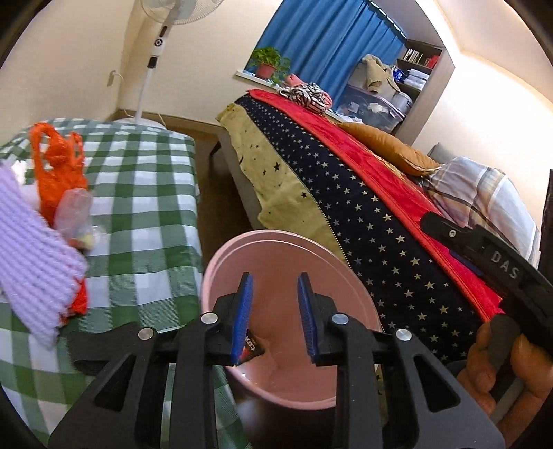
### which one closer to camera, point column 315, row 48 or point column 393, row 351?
point column 393, row 351

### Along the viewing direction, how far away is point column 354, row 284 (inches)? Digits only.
12.4

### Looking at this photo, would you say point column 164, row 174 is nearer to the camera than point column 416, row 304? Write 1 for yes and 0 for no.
0

